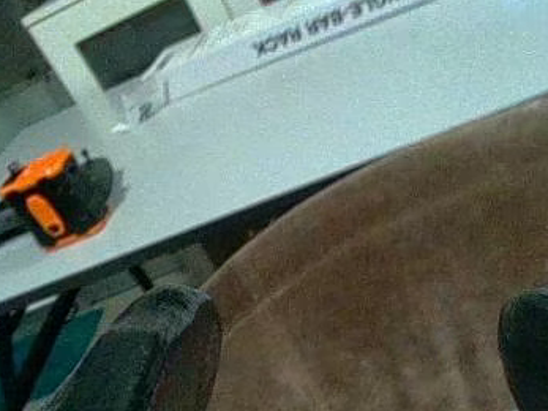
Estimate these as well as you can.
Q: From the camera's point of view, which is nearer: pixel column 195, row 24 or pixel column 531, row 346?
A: Pixel column 531, row 346
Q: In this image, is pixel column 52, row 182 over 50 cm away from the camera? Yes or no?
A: Yes
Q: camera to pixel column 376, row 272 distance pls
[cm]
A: 50.8 cm
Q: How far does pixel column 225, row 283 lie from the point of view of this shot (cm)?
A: 54.1 cm
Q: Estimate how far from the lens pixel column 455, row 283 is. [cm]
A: 48.5 cm
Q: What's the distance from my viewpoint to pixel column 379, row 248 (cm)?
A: 51.2 cm
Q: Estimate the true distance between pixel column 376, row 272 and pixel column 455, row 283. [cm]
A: 6.2 cm
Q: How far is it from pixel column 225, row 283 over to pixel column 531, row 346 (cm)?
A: 45.8 cm
